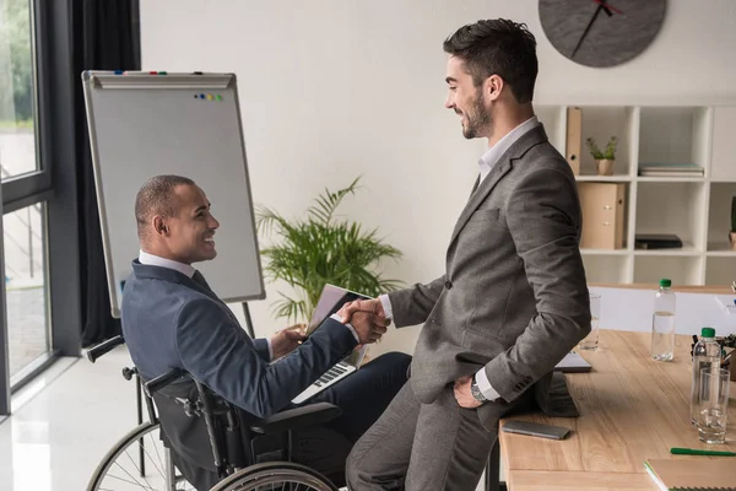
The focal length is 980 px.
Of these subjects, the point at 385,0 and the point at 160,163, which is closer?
the point at 160,163

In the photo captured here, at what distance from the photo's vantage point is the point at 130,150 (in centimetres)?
413

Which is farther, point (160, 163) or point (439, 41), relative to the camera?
point (439, 41)

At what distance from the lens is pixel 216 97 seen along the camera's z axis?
4.36m

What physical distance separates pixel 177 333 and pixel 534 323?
91cm

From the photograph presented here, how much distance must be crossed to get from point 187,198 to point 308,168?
2.76 metres

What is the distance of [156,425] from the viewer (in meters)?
2.79

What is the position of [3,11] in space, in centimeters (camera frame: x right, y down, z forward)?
(-184, -118, 491)

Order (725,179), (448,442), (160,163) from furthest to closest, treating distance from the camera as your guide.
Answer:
(725,179), (160,163), (448,442)

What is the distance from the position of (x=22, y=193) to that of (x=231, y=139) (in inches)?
53.4

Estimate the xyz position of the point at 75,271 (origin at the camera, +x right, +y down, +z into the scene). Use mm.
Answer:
(-1654, 149, 5516)

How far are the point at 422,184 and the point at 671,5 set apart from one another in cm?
161

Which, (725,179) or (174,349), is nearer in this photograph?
(174,349)

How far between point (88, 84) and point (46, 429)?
1.59 m

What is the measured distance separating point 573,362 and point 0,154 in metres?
3.47

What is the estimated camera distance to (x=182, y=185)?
2680 mm

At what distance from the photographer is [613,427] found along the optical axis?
2.09m

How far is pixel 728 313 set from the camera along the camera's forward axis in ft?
9.89

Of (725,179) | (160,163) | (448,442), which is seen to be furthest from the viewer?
(725,179)

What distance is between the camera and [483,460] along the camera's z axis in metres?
2.26

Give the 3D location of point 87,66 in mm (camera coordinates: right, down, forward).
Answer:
(-1557, -991, 5418)

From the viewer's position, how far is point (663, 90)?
5.20m

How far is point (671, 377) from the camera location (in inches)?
96.3
